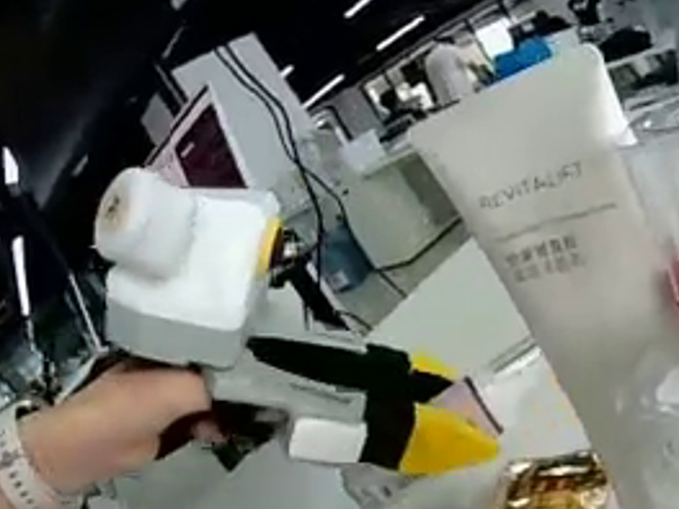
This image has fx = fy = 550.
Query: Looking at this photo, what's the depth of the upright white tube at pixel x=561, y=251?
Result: roughly 134 millimetres
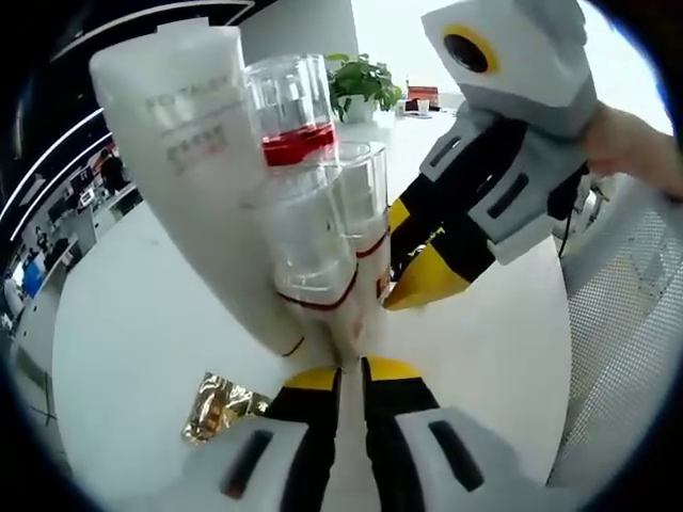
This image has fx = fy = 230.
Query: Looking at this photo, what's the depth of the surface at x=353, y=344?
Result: roughly 107 millimetres
